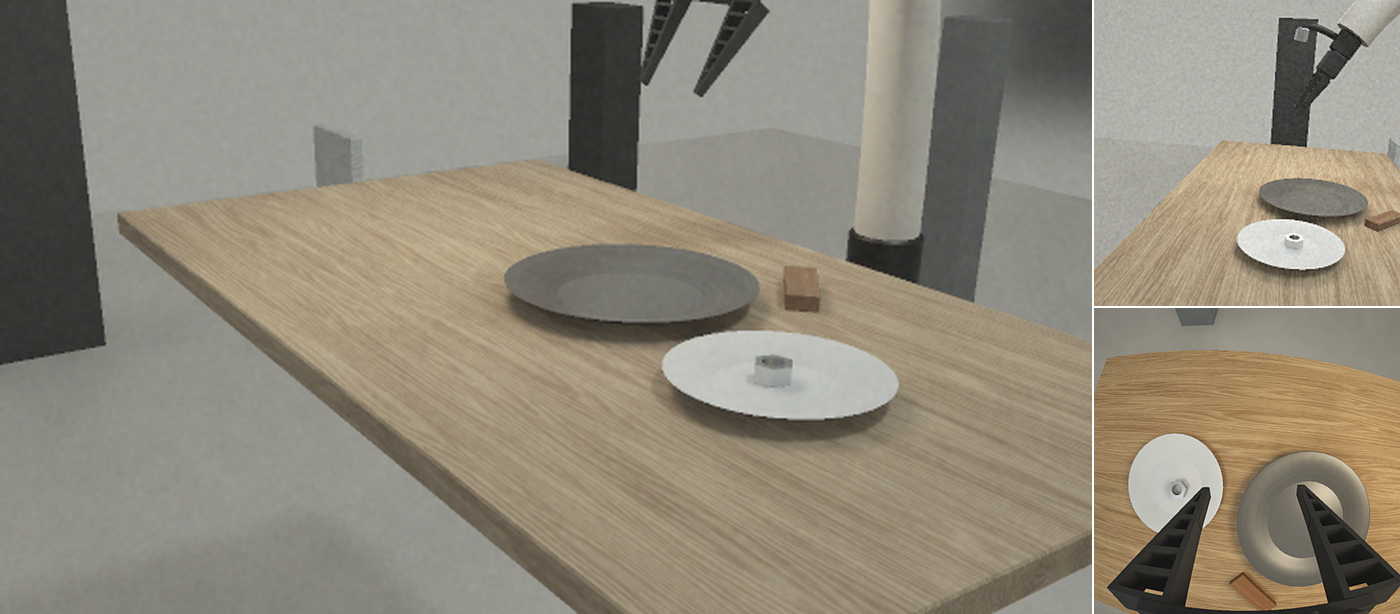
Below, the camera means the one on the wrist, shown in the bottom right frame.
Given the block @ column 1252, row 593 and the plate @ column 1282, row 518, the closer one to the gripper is the plate.
